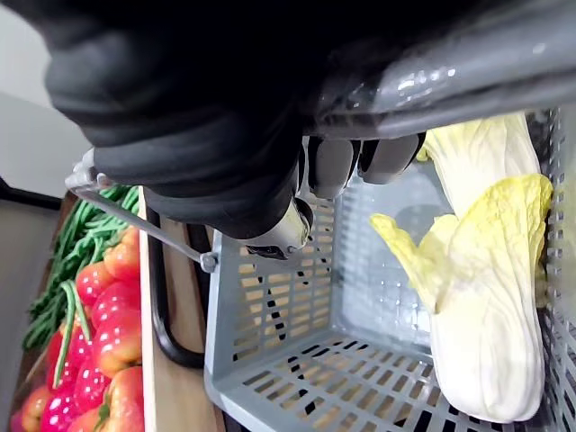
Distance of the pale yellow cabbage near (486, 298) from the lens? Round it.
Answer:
20 centimeters
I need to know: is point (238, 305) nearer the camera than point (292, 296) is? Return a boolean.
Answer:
true
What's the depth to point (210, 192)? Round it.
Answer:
7 centimeters
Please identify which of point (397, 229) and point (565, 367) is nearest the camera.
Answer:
point (565, 367)
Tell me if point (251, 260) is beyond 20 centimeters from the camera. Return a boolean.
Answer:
true
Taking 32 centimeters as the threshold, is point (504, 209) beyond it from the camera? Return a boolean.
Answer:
false
